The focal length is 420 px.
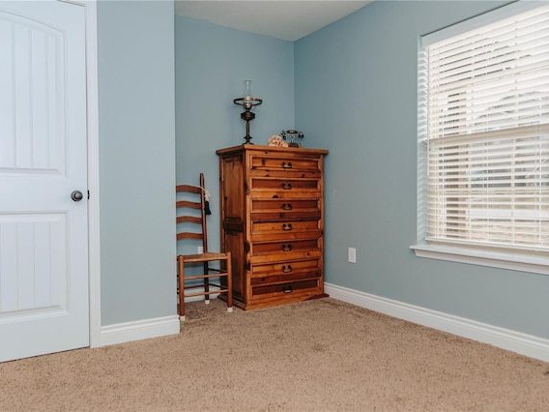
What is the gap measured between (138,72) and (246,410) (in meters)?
1.98

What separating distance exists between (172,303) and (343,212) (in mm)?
1609

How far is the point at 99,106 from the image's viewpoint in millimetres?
2411

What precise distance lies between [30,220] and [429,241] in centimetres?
247

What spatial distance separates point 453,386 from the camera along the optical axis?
193 centimetres

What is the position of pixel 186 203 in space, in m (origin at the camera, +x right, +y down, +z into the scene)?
(-0.72, -0.02, 3.39)

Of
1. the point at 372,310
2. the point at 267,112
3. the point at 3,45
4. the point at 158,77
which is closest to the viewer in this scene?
the point at 3,45

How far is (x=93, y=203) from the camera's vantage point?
239cm

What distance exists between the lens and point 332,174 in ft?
12.0

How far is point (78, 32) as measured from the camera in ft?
7.70

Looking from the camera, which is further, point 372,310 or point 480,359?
point 372,310

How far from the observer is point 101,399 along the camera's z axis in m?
1.77

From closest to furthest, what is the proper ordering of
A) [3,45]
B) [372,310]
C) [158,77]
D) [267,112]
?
[3,45] → [158,77] → [372,310] → [267,112]

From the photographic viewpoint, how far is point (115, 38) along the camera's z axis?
2.46 m

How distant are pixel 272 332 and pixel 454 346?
1.08m

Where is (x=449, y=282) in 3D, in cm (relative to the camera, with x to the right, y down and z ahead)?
(112, 49, 272)

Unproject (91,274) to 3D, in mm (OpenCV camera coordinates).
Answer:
(-1057, 393, 2389)

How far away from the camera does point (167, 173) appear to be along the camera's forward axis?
2645mm

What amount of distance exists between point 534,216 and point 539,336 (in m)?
0.64

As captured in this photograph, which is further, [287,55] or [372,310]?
[287,55]

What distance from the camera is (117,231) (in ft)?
8.13

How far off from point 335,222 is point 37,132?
2344 millimetres
